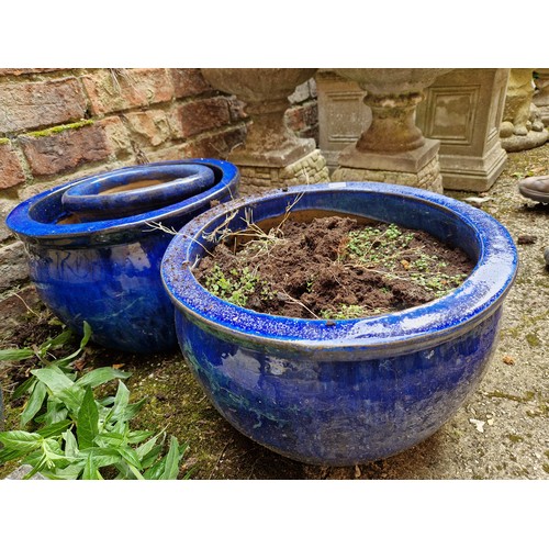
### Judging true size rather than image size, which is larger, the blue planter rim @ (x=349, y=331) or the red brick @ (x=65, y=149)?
the blue planter rim

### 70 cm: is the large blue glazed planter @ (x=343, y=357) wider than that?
no

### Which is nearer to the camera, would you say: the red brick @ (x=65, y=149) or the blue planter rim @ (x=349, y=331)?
the blue planter rim

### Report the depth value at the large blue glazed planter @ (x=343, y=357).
80.0 cm

